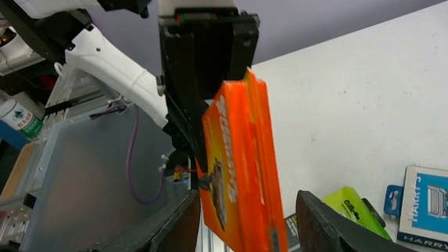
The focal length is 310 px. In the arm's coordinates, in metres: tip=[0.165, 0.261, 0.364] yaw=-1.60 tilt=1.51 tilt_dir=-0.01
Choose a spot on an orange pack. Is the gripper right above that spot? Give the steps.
Orange pack: at (240, 196)
Going straight down, the gripper lands at: (254, 208)
Gap right in the picture ≈ -0.007 m
Gap up in the picture ≈ 0.007 m
Picture right, in the arm's axes = (cos(yaw), sin(yaw)) = (cos(-1.60), sin(-1.60)) = (-0.029, -1.000)
Picture up, in the arm's axes = (-sin(yaw), cos(yaw)) = (1.000, -0.029)
Move = gap right · picture right + gap up · picture up = -0.007 · (-0.029, -1.000) + 0.007 · (1.000, -0.029) = (0.007, 0.007) m
New position = tip + move = (0.165, 0.261) + (0.007, 0.007) = (0.172, 0.268) m
Length of the move = √(0.007² + 0.007²) = 0.010 m
Lined up (within 0.02 m)? 0.010 < 0.02, so yes
